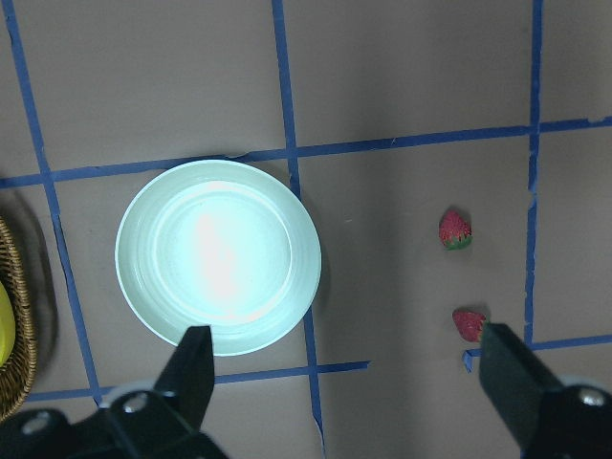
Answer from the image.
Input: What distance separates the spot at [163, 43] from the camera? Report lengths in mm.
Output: about 409 mm
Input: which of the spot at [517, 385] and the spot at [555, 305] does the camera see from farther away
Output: the spot at [555, 305]
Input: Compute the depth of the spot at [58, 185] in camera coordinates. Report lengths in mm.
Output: about 436 mm
